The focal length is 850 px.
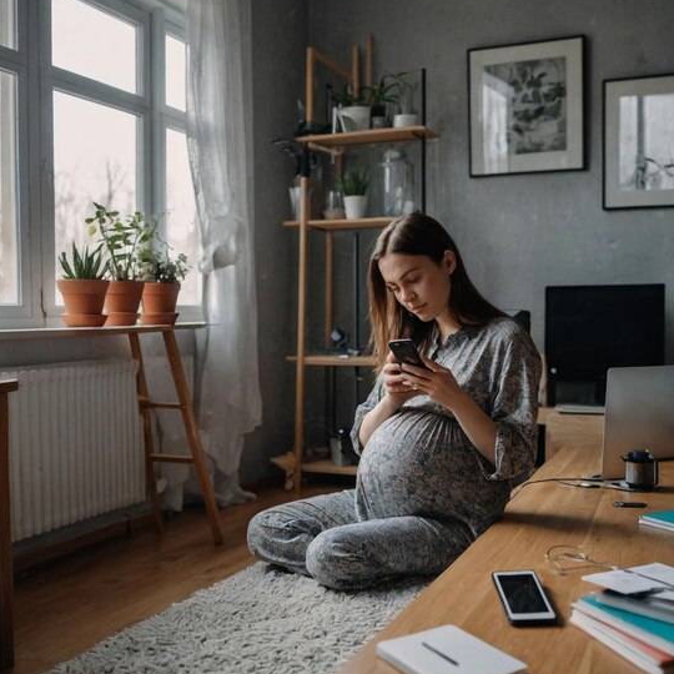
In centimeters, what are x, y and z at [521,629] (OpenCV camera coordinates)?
(24, 39, 111)

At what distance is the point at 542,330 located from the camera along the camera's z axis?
4171mm

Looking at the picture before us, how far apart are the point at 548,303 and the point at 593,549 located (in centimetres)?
258

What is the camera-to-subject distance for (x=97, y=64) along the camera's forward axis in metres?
3.34

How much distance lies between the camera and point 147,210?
3662 millimetres

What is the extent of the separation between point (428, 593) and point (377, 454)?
2.98ft

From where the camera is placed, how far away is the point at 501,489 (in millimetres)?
2164

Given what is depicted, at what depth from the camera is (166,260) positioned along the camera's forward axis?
3434 mm

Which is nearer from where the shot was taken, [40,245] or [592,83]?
[40,245]

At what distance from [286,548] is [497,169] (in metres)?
2.45

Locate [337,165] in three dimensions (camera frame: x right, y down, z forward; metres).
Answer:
(0.00, -0.91, 4.50)

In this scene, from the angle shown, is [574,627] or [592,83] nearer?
[574,627]

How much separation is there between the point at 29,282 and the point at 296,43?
2276 mm

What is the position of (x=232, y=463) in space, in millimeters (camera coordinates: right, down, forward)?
(-462, 562, 3762)

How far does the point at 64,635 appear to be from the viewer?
2.23 metres

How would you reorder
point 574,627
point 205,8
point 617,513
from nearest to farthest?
point 574,627, point 617,513, point 205,8

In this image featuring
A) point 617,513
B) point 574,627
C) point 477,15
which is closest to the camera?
point 574,627

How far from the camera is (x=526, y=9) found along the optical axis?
4.18 metres

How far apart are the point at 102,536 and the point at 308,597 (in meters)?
1.19

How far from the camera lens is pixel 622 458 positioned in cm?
201

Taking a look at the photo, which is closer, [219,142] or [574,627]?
[574,627]

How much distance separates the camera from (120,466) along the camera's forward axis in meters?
3.20

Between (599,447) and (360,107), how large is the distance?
2.14 m
